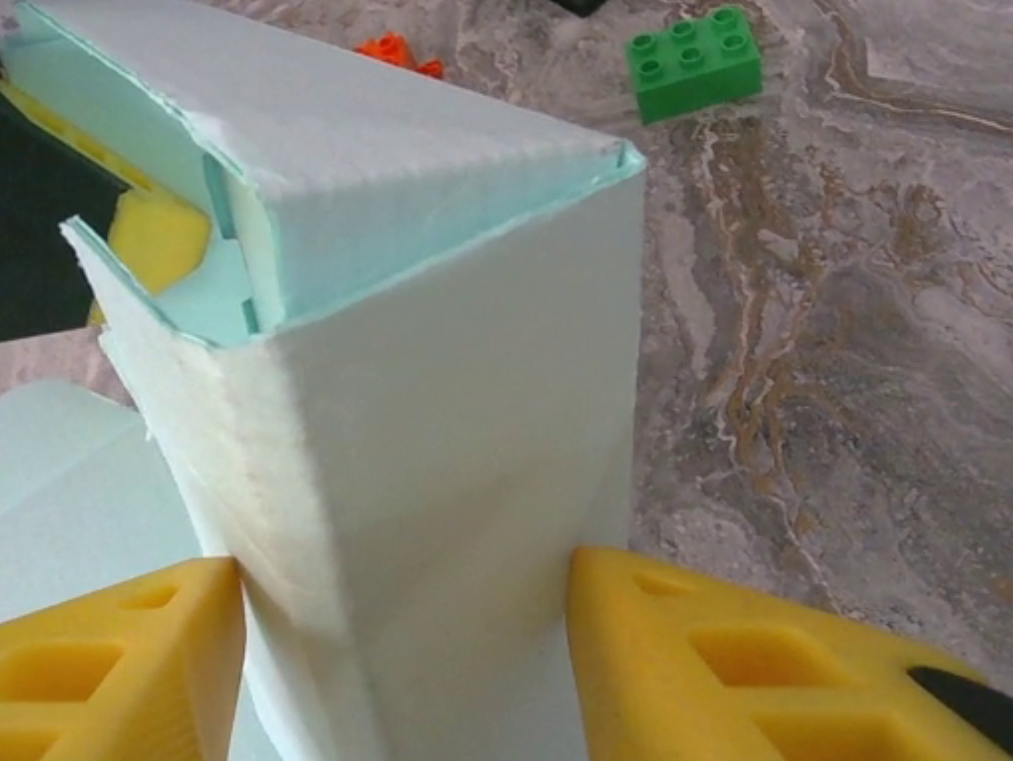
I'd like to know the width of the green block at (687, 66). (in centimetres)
4.7

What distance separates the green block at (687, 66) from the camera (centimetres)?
30.7

